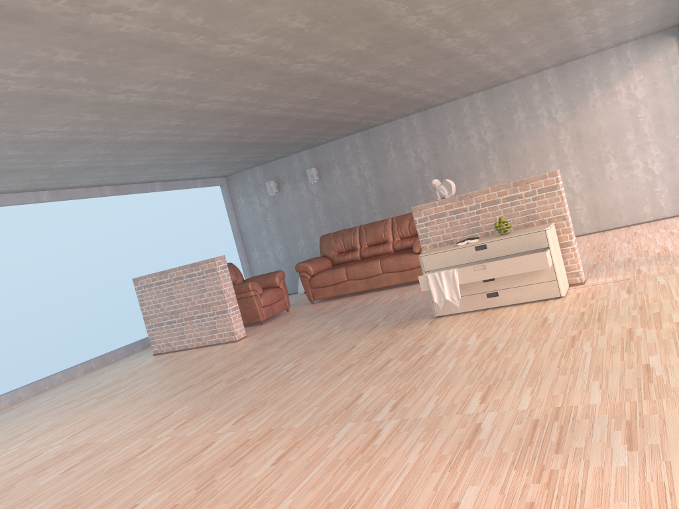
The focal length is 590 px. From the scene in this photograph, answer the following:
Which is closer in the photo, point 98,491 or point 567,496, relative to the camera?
point 567,496

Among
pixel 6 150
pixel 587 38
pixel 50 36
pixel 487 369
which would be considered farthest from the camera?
pixel 587 38

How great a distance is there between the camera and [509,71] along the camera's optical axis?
789 centimetres

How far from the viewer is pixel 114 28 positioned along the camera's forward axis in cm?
331

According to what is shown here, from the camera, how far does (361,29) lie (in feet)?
14.7

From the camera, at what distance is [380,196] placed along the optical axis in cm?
994

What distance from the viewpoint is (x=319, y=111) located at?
720cm

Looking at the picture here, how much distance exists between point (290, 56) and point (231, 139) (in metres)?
3.06

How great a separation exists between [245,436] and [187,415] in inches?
38.7

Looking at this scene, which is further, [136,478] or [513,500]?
[136,478]

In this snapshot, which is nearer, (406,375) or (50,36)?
(50,36)

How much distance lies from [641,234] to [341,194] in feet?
15.7

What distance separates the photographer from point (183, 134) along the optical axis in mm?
6515

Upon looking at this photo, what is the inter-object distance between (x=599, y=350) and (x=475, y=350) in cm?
88

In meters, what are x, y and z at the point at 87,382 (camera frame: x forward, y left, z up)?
(6.98, 2.98, -1.52)

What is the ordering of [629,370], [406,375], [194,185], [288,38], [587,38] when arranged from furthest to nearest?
[194,185] → [587,38] → [288,38] → [406,375] → [629,370]

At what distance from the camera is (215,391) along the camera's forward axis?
4.86 meters

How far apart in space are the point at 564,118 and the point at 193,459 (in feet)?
23.9

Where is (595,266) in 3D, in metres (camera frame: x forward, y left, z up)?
(6.03, -2.63, -0.12)

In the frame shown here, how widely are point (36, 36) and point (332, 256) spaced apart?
6.42 meters

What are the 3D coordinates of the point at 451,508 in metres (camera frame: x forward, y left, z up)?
(2.11, -0.40, -0.91)

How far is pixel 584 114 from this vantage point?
8.38 meters

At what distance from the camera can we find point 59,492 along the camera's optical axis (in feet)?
11.1
